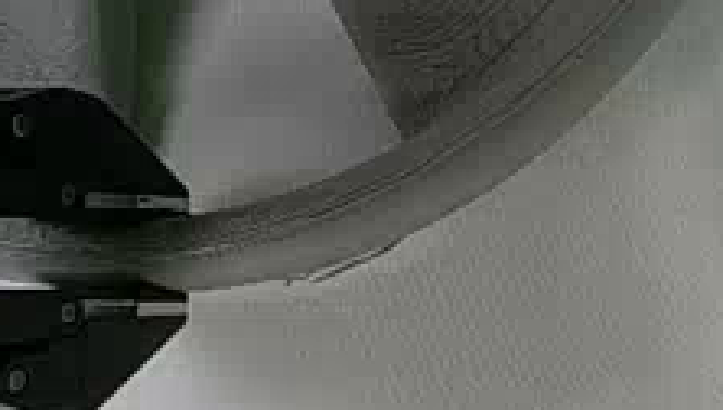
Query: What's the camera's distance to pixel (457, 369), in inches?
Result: 7
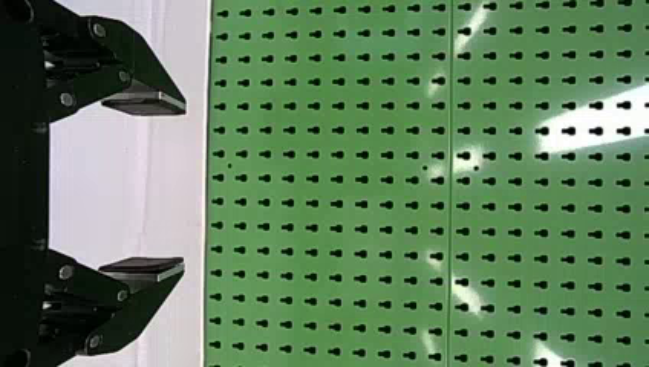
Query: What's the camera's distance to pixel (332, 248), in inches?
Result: 26
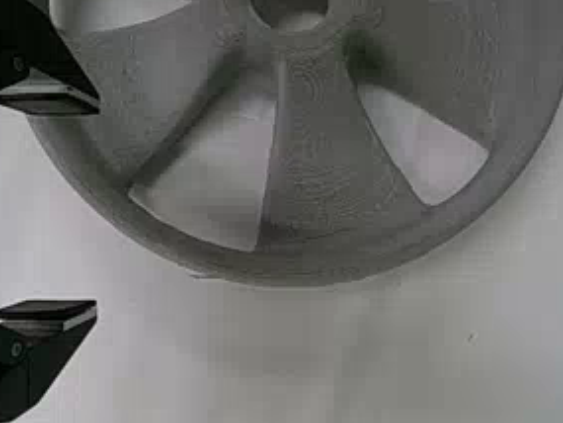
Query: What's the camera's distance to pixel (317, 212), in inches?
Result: 9
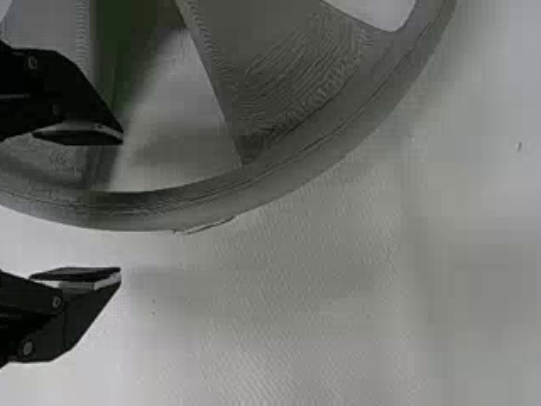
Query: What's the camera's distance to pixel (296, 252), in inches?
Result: 7
